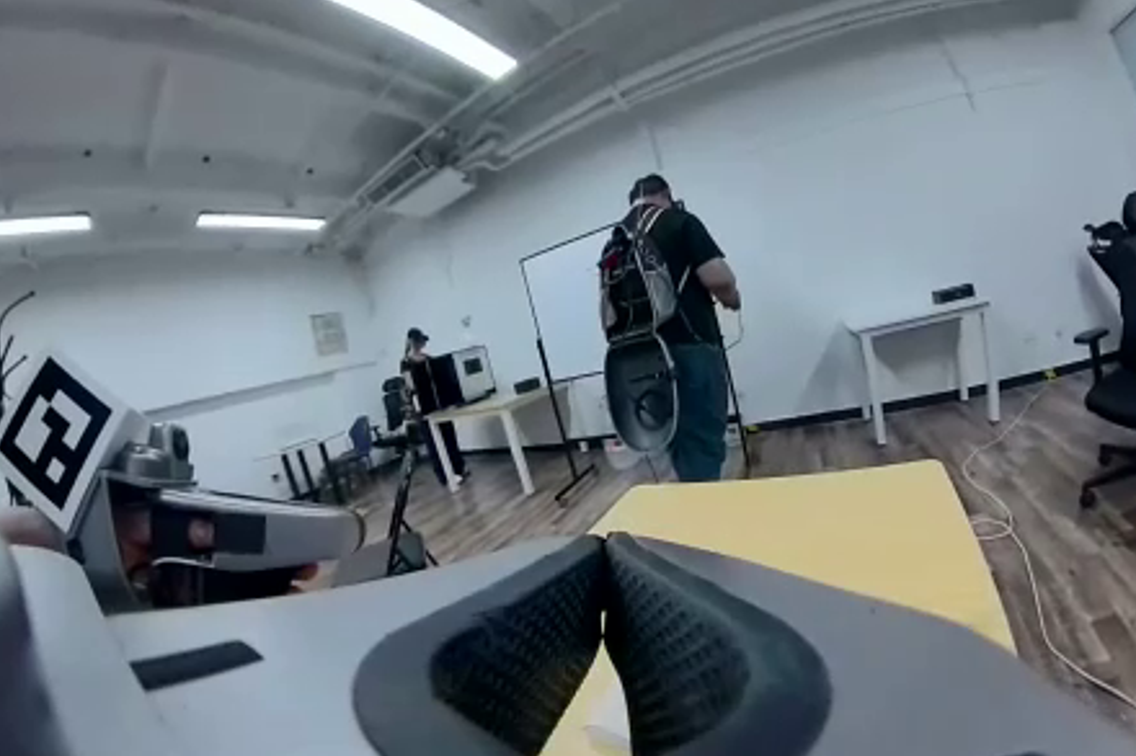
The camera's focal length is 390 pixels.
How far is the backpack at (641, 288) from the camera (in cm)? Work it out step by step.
Physical size ≈ 48.7 cm
Edge pixels: (626, 221), (652, 332)
Size in the image = sqrt((652 - 626)^2 + (332 - 221)^2) = 114 px
Distance from the camera = focal length * physical size / size in the image = 390 * 48.7 / 114 = 166.6 cm
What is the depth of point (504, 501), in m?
2.932
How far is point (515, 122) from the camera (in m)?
3.457
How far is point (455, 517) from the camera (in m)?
2.767
